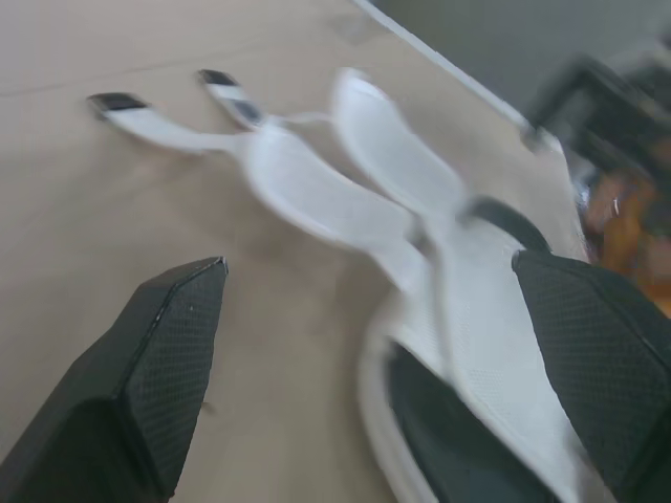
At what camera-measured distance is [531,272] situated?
9.3cm

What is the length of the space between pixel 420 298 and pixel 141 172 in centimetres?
13.5

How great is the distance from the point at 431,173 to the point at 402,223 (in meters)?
0.04

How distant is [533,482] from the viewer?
5.88 inches

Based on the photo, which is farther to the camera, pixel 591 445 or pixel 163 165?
pixel 163 165

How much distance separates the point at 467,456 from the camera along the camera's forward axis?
145mm

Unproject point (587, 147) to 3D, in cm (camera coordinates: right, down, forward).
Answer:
(13.6, -5.6, 22.1)

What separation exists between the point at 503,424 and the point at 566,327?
0.301ft

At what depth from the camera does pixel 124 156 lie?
185 millimetres

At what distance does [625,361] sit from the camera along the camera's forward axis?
62 millimetres

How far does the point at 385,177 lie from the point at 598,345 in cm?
13.8

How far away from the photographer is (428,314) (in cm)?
16.6

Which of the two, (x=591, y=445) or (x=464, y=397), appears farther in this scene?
(x=464, y=397)

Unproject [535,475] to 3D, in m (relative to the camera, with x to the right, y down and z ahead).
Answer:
(0.073, 0.083, 0.151)

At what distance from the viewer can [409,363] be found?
0.16 metres

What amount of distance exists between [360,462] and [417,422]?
3.1cm

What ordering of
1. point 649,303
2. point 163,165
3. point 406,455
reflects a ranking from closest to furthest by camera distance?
point 649,303, point 406,455, point 163,165

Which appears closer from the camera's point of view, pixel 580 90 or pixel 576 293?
pixel 576 293

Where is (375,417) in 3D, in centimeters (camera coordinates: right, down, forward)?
(1.4, 6.1, 15.1)

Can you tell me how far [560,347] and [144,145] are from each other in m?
0.19

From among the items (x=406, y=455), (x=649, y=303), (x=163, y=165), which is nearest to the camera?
(x=649, y=303)

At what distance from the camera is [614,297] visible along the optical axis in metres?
0.07

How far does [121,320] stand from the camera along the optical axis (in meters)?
0.07
